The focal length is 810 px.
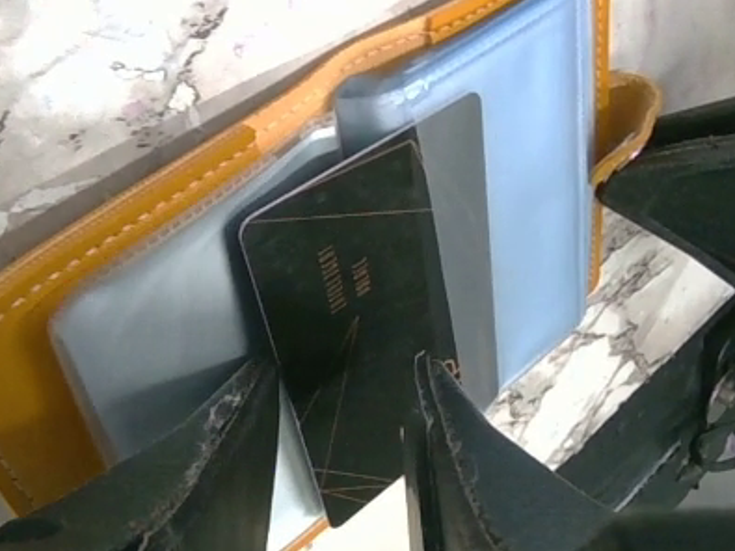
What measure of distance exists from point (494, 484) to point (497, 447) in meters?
0.01

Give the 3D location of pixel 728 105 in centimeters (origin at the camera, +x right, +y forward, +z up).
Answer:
(9.3, 20.6, 4.4)

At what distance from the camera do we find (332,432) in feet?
0.53

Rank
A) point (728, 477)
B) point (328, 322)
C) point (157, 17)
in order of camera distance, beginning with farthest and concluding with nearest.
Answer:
point (728, 477) > point (328, 322) > point (157, 17)

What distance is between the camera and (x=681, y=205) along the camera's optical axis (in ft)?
0.65

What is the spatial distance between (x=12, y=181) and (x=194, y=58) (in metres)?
0.03

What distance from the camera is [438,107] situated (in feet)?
0.48

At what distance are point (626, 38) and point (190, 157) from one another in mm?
136

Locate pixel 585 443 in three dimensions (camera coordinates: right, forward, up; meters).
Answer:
(0.081, 0.299, -0.063)

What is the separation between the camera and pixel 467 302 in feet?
0.56

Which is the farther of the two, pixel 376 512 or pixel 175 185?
pixel 376 512

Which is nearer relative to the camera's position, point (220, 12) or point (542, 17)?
point (220, 12)

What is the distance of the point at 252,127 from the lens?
0.420ft

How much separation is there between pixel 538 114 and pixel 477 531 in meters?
0.12

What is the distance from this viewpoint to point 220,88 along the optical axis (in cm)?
12.8

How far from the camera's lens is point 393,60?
146 mm

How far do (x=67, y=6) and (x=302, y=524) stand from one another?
112 millimetres

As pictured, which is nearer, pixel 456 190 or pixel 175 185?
pixel 175 185

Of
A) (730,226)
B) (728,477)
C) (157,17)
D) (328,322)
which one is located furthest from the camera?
(728,477)

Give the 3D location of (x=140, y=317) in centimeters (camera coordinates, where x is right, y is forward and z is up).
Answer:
(-3.4, 12.2, -0.6)

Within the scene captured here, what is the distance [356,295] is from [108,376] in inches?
1.85

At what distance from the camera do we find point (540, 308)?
199 mm

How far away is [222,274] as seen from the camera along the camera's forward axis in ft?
0.43
